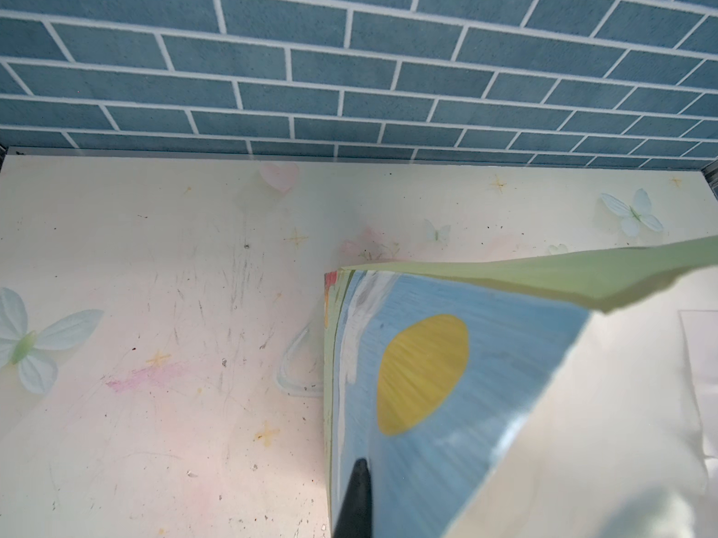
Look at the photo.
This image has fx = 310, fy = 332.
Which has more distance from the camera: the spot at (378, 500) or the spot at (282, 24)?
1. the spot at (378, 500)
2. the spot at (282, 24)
2. the spot at (282, 24)
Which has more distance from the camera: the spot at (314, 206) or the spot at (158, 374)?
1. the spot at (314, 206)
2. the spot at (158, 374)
1. the spot at (314, 206)
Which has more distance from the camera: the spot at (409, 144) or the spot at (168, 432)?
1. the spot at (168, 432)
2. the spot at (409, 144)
2. the spot at (409, 144)
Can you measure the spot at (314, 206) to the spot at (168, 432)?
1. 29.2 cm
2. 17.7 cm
1. 29.2 cm
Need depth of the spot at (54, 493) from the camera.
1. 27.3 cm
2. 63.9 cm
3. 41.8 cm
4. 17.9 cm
1. 27.3 cm
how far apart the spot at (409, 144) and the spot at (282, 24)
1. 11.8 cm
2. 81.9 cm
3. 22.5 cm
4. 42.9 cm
3. 22.5 cm
